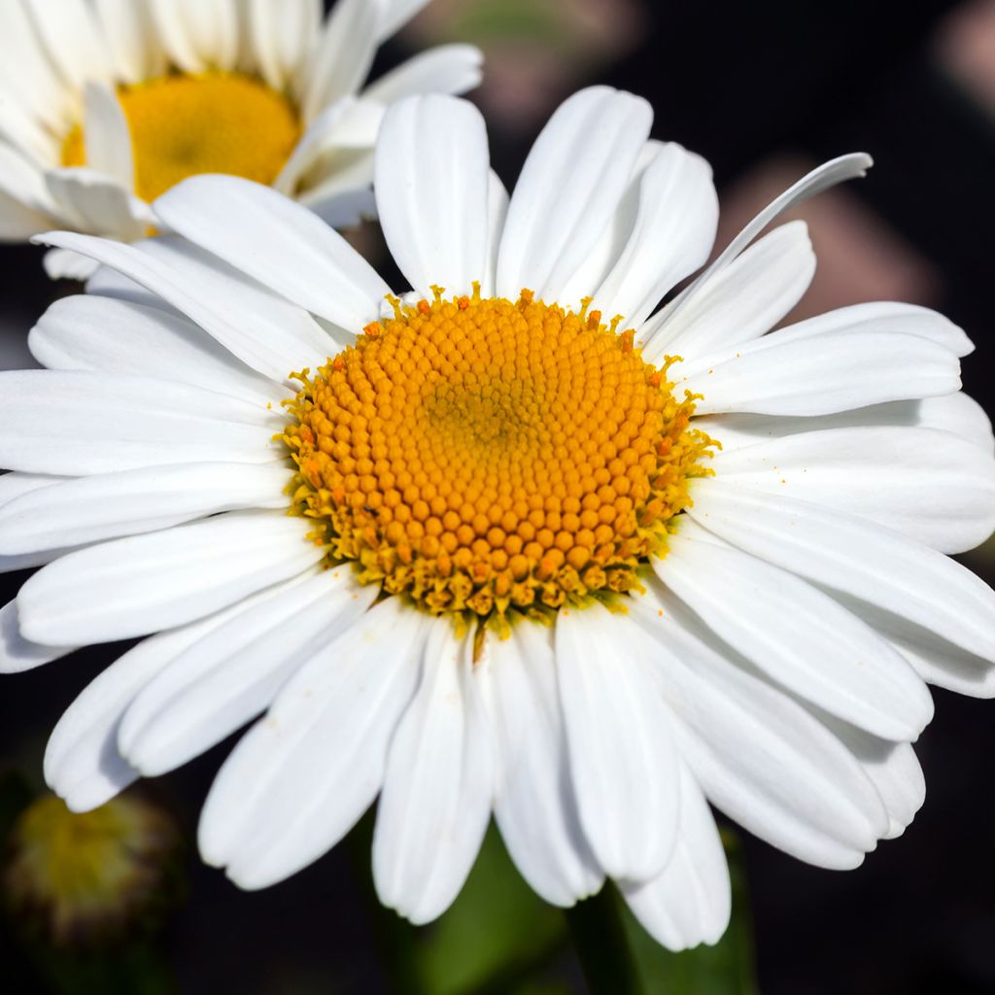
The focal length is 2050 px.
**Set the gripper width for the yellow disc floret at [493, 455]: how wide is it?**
2.7 cm

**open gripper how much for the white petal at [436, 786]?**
0.6 cm

